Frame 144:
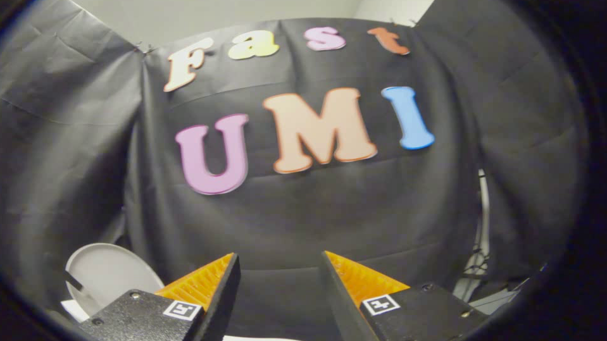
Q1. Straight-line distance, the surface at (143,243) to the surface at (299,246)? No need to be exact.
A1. approx. 572 mm

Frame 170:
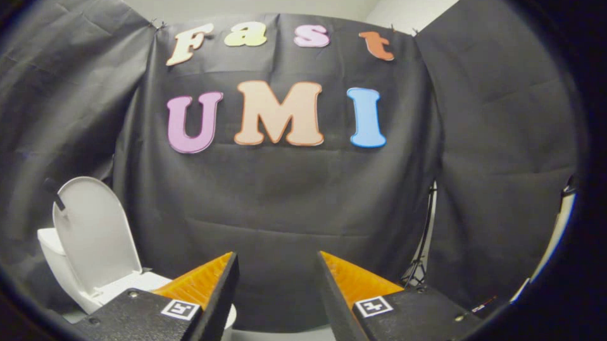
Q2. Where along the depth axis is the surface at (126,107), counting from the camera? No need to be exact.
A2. approx. 688 mm

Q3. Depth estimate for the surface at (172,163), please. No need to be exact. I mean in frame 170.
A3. approx. 731 mm

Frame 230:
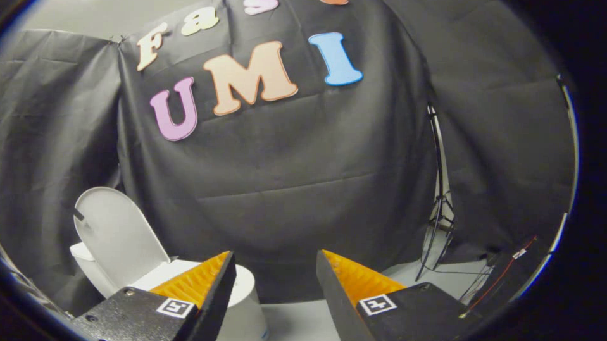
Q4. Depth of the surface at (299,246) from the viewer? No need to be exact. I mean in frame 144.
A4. approx. 592 mm

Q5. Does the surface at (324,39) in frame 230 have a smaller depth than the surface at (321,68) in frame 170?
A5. yes

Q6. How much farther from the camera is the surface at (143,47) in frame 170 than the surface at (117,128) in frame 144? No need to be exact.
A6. 128 mm

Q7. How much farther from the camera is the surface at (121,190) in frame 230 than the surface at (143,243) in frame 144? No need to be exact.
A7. 187 mm

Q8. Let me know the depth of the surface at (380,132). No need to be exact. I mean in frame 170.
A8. approx. 821 mm

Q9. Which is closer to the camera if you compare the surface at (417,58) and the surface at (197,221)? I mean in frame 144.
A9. the surface at (197,221)

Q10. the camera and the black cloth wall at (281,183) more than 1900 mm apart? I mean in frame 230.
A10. no

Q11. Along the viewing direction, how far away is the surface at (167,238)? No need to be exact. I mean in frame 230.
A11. approx. 824 mm

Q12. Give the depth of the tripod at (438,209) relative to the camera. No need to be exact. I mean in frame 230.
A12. approx. 867 mm

